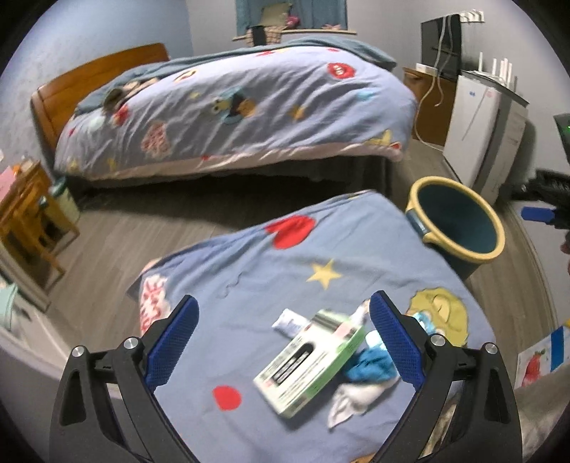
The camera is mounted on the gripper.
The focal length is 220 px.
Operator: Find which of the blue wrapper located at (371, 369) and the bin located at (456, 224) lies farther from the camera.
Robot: bin
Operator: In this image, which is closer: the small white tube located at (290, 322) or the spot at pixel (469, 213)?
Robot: small white tube located at (290, 322)
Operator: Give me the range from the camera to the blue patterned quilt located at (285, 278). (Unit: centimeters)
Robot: 33.5
